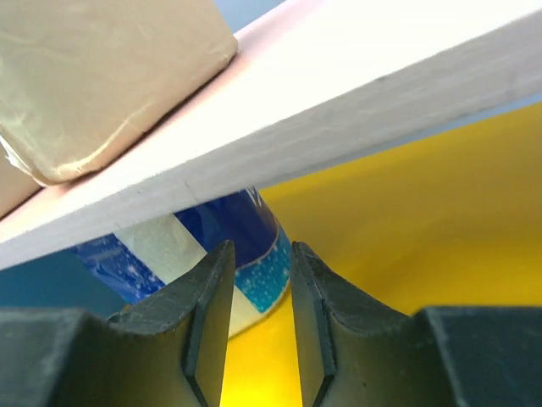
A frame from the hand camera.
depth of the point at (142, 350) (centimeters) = 4.5
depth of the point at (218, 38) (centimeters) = 14.1
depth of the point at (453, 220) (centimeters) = 19.8
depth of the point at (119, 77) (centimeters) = 11.8
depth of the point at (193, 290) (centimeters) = 9.2
